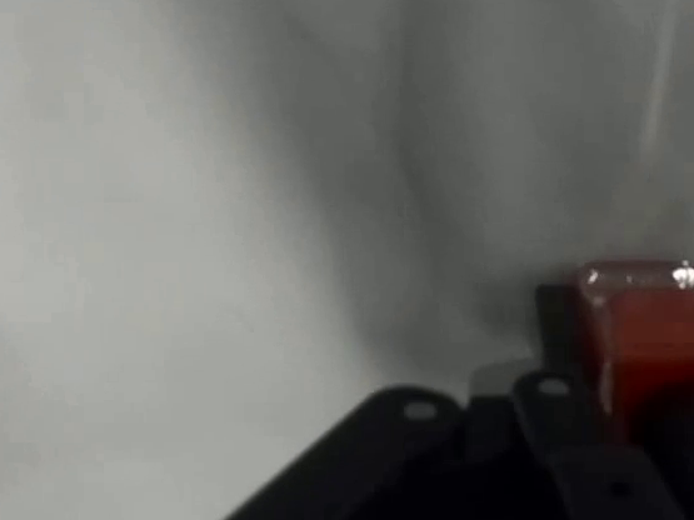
Estimate the true distance between pixel (68, 136) and pixel (245, 169). Around 33 millimeters.
Find out if pixel (335, 263) is farther than 400 millimeters from the camera No.
Estimate the distance between the camera and pixel (33, 190). Around 186 millimeters.
So how far away from us is pixel (306, 86) in this picture? Around 172 millimeters.
Is pixel (68, 136) less than 300 millimeters away from where the picture was taken? Yes.
